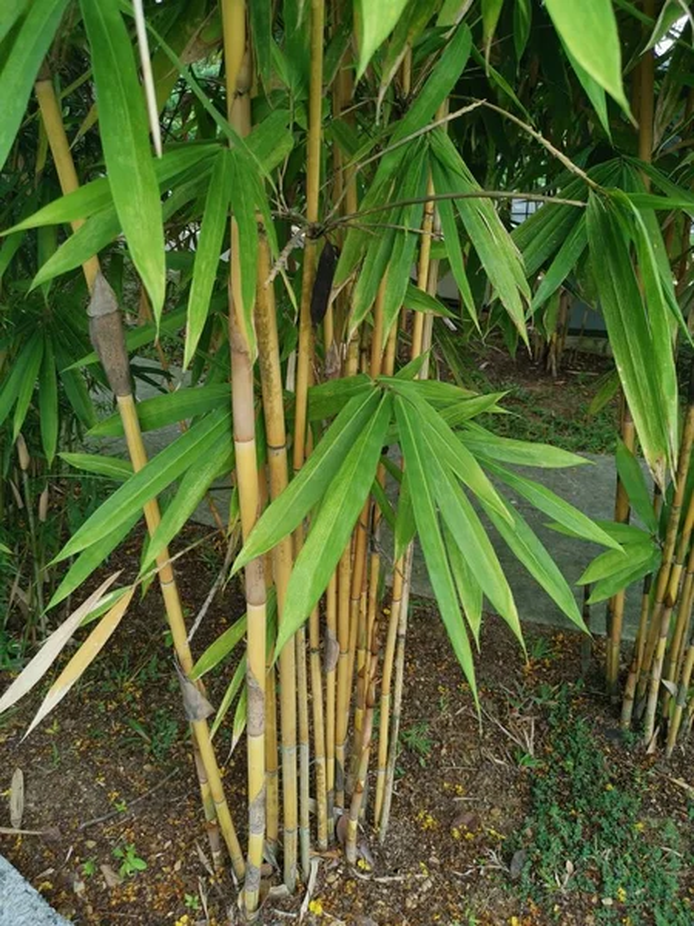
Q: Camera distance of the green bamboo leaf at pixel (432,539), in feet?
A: Roughly 3.7 ft.
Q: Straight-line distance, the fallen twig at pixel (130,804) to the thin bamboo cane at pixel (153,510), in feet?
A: Best guess: 1.8 ft.
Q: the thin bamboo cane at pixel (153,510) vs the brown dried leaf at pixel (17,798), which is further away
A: I think the brown dried leaf.
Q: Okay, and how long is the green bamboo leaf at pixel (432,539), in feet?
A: close to 1.0 ft
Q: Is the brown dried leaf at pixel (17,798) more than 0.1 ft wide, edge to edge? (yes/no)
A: No
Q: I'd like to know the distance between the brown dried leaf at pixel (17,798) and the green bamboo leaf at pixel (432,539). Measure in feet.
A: That's roughly 2.7 ft.
